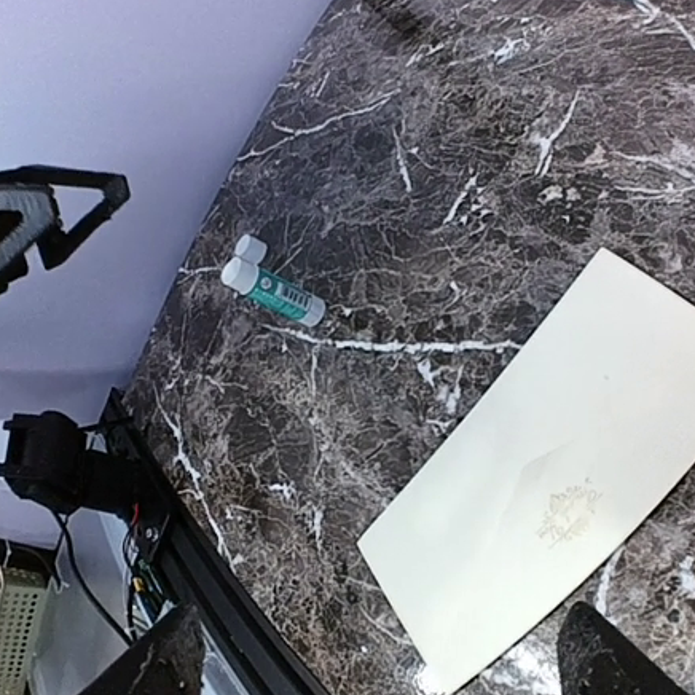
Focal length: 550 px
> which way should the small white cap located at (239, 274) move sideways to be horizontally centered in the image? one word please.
right
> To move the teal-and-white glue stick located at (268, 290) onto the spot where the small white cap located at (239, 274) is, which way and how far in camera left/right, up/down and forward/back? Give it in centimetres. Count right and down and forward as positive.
-1.8, -1.0, -1.5
